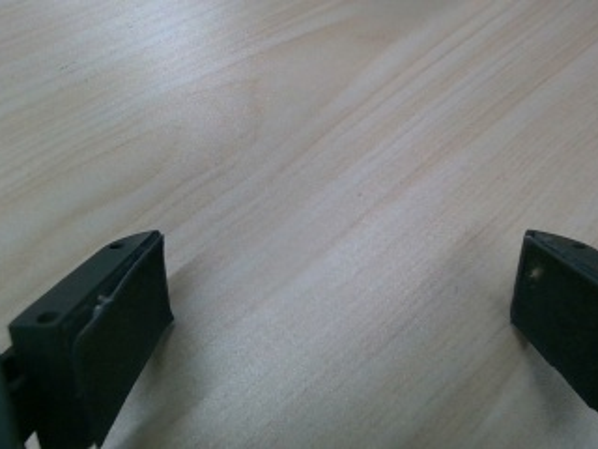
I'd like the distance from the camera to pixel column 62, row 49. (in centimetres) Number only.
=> 15.0
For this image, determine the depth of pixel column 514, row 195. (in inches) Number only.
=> 5.1
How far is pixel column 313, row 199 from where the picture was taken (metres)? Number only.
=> 0.126
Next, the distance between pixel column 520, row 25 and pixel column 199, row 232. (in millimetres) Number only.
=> 151
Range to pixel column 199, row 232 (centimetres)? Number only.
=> 12.0
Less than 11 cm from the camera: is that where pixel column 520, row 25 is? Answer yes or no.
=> no
